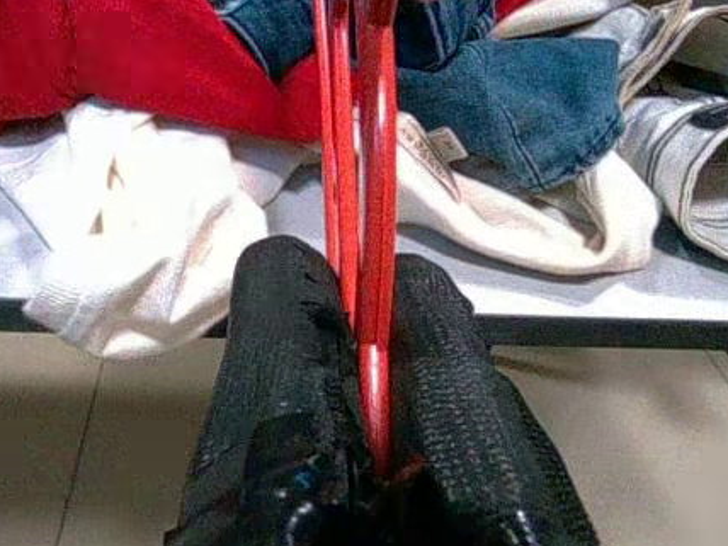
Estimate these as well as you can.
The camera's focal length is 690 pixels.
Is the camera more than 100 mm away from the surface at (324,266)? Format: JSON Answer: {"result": false}
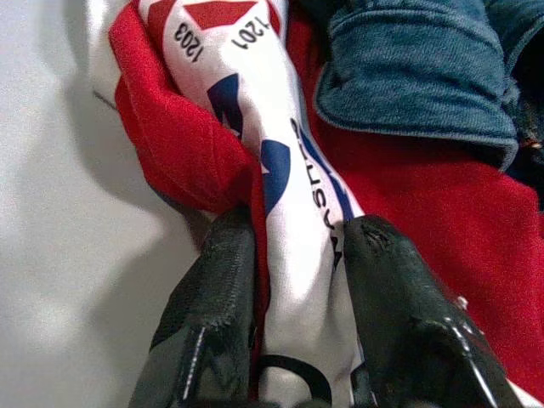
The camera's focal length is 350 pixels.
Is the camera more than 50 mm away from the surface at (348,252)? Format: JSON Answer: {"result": true}
